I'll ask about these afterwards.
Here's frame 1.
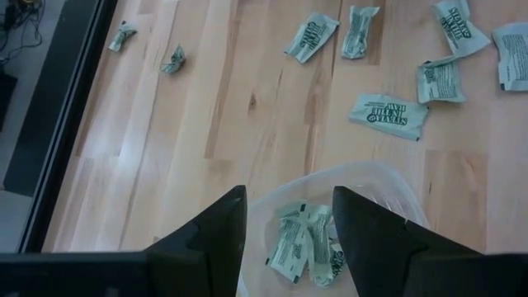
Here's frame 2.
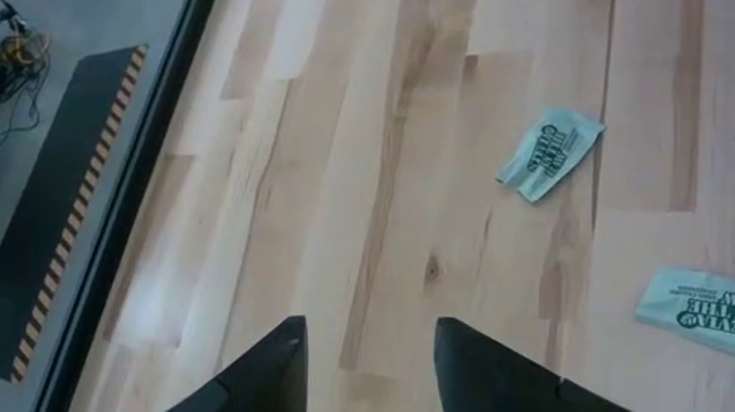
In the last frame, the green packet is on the right.
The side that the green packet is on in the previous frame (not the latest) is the right.
